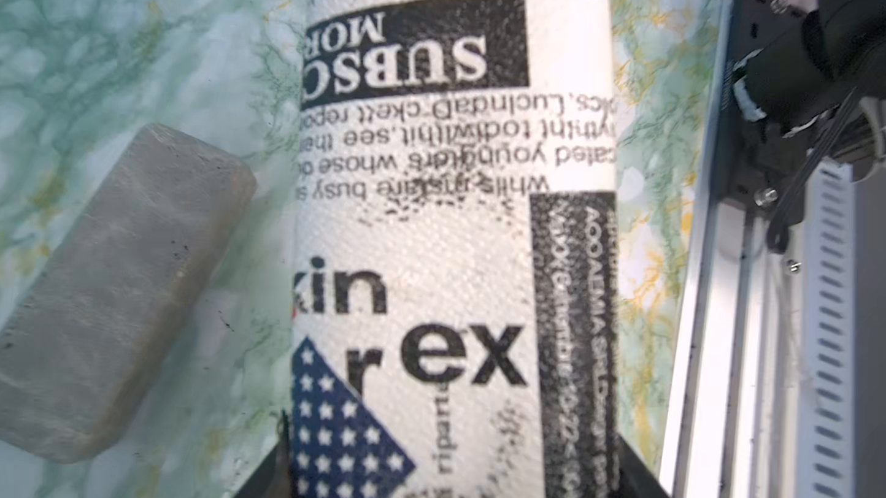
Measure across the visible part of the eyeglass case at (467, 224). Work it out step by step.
Physical span ≈ 5.7 cm
Endpoints: (295, 224), (616, 224)
Apparent span = 616 - 295 = 321 px
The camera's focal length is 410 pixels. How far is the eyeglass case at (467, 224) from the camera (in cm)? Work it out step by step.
Distance from the camera = focal length × physical span / apparent span = 410 × 5.7 / 321 = 7.3 cm
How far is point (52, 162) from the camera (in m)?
0.263
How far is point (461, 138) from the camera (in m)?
0.068
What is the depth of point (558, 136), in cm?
7.0
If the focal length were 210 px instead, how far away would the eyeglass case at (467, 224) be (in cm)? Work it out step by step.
Distance from the camera = focal length × physical span / apparent span = 210 × 5.7 / 321 = 3.7 cm
